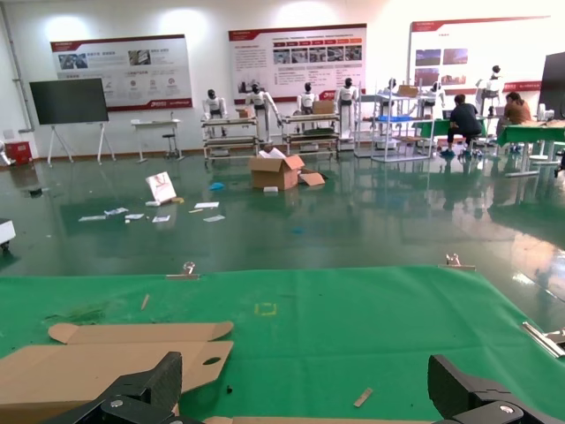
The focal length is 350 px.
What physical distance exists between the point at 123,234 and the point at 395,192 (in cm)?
326.7

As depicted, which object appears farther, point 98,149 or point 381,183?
point 98,149

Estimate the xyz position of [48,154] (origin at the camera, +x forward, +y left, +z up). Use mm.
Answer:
(6870, 4743, 1205)

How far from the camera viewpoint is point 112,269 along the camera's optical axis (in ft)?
8.487

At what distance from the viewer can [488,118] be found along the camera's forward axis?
6.149 m

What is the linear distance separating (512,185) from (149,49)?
6.502 m

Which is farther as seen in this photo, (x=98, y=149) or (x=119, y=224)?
(x=98, y=149)

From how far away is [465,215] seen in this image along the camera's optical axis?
370.0cm

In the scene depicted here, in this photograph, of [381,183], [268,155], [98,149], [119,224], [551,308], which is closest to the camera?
[551,308]

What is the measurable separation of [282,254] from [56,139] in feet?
20.679

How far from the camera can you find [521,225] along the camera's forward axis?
11.021ft

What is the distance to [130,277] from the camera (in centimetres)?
76.1

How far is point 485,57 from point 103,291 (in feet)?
25.308

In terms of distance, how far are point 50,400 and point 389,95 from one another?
6565 millimetres

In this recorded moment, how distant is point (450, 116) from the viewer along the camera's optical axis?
5696 millimetres

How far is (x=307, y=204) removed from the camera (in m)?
4.069

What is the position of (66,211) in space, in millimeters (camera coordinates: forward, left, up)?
(3976, 2525, 30)

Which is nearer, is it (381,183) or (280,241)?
(280,241)

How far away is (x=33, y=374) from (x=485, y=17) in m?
8.233

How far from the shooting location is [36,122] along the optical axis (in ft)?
21.931

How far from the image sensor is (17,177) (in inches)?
227.44

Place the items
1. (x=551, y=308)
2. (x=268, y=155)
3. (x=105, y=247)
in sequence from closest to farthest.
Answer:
(x=551, y=308) < (x=105, y=247) < (x=268, y=155)

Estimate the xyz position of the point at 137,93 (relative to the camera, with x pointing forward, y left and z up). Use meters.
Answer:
(6.646, 2.846, 2.339)
